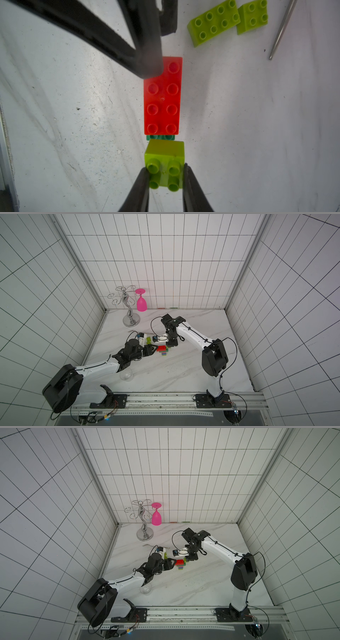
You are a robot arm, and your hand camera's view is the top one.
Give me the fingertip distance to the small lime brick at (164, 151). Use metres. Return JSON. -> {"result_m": 0.017}
